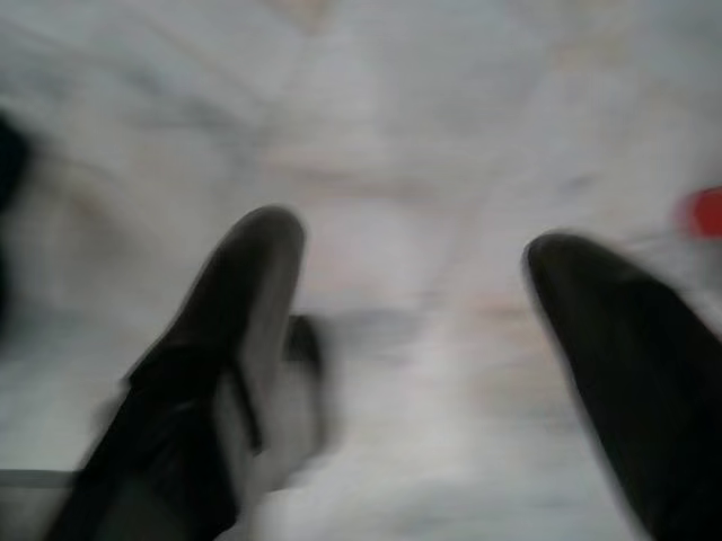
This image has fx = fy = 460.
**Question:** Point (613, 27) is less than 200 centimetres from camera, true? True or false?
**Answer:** true

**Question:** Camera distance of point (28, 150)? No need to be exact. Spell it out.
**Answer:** seventy-one centimetres

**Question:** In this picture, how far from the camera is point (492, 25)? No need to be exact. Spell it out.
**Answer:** seventy-seven centimetres

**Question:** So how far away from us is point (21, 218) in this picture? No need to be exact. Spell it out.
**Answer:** seventy-one centimetres

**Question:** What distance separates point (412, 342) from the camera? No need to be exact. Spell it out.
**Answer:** seventy-one centimetres

